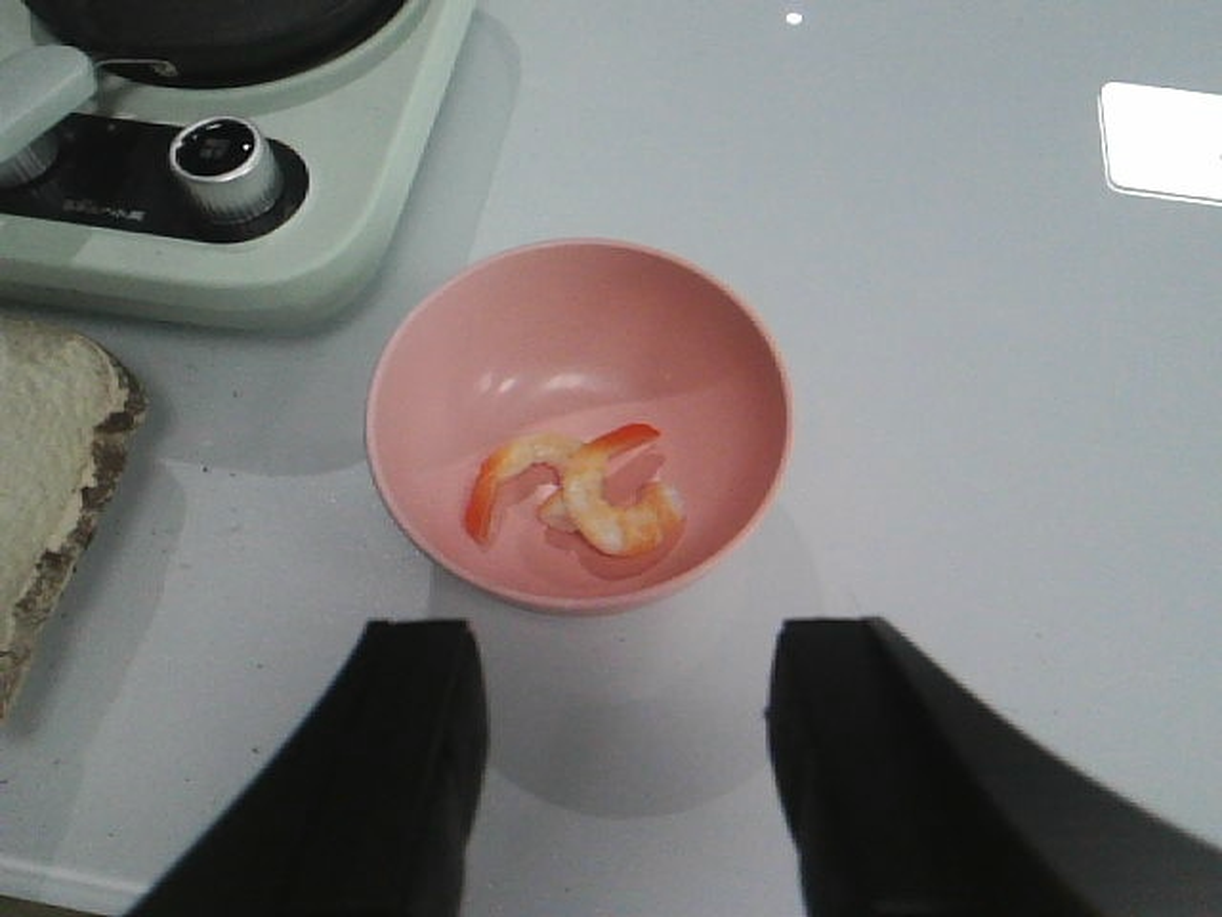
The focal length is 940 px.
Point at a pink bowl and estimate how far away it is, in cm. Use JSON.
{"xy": [583, 335], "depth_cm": 34.2}
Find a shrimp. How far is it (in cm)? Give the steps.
Location: (527, 449)
Opposite edges: (464, 521), (557, 433)
Apparent size = √((557 − 464)² + (521 − 433)²) = 128 px
Real size ≈ 4.6 cm
Distance = focal length × real size ÷ apparent size = 940 × 4.6 ÷ 128 = 33.8 cm
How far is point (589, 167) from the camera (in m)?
0.424
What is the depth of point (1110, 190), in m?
0.414
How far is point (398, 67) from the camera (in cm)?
36.9
